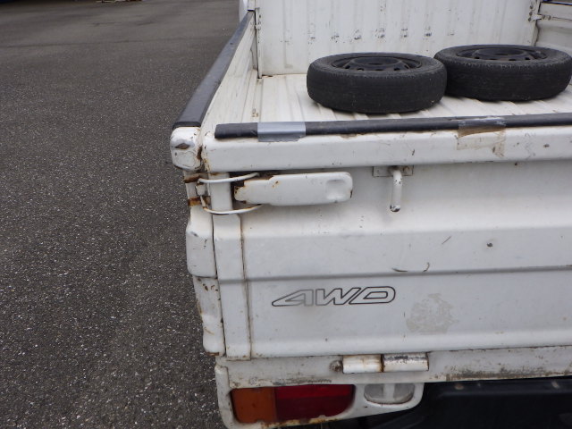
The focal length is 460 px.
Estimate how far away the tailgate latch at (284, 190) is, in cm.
50.3
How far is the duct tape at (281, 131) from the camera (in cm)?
48.3
